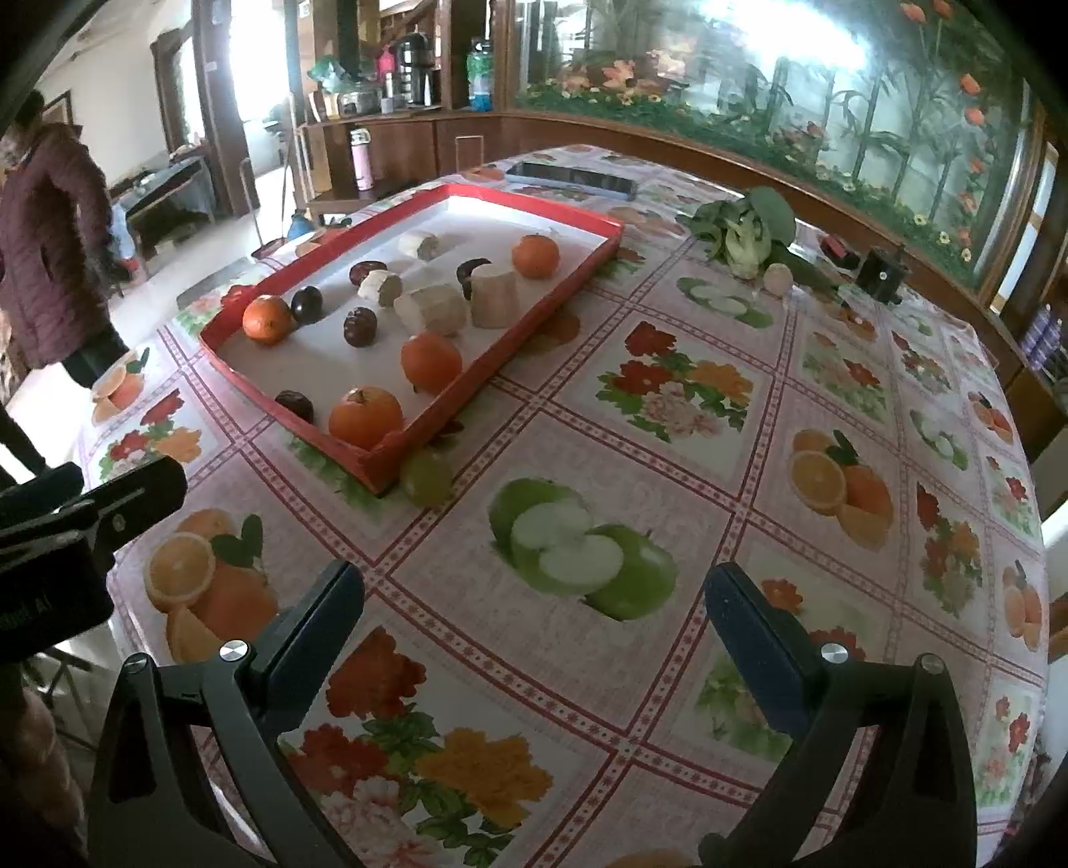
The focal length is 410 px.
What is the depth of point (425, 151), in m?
1.194
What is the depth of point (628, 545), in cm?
17.1
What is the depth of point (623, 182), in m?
0.448
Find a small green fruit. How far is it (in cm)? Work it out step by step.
Location: (427, 478)
Edges: (409, 498), (448, 462)
Apparent span = sqrt((448 - 409)^2 + (498 - 462)^2) = 53 px
Real span: about 2.3 cm
Depth = focal length * real span / apparent span = 410 * 2.3 / 53 = 17.8 cm
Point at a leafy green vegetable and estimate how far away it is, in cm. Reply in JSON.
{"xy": [747, 230], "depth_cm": 32.2}
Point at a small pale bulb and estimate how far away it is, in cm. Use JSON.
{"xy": [777, 277], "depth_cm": 30.1}
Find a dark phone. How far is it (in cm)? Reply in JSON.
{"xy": [568, 177], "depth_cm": 44.3}
